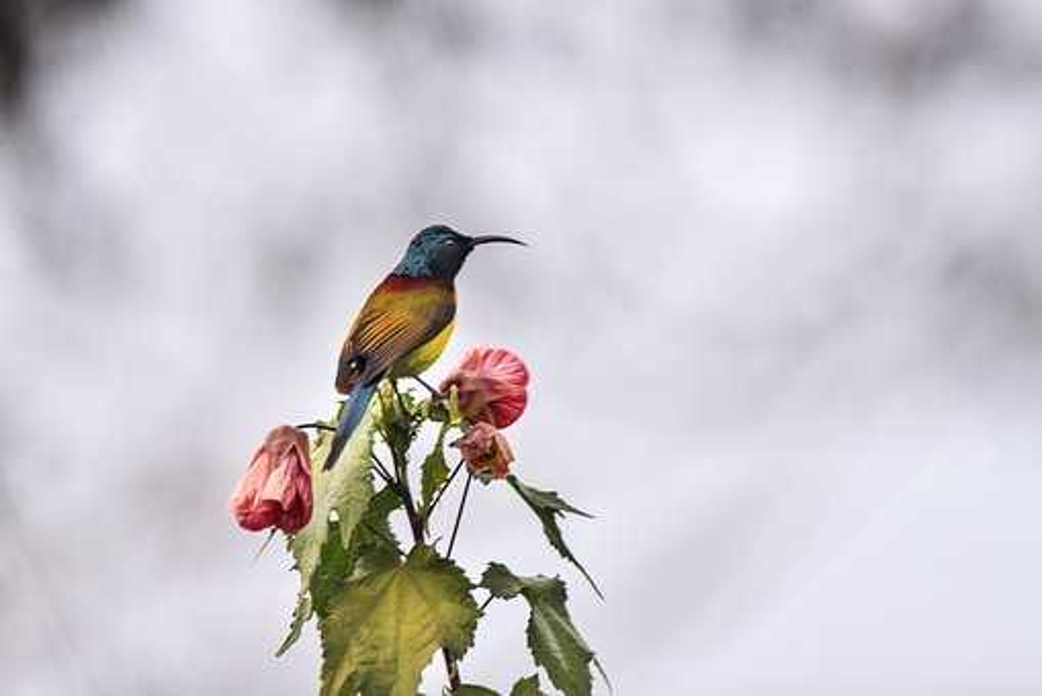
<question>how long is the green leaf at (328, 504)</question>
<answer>3.4 inches</answer>
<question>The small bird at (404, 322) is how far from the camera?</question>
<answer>29.4 inches</answer>
